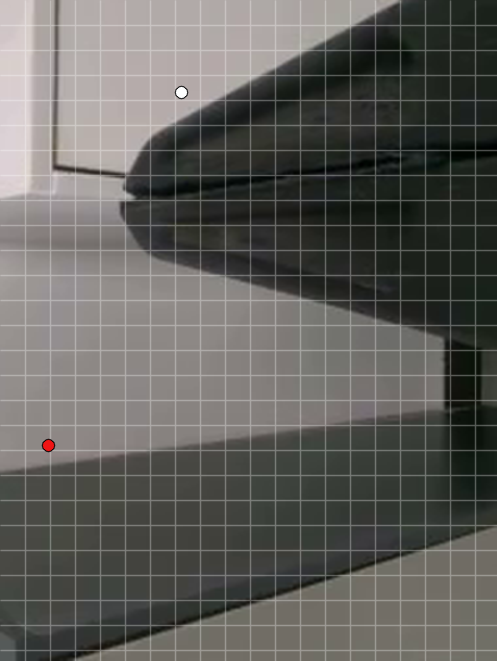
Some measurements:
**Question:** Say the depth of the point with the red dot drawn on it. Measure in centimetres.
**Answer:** ~63.8cm

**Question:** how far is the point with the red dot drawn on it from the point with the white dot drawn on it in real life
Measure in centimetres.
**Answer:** ~36.4cm

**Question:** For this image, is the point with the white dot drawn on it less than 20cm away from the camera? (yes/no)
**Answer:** no

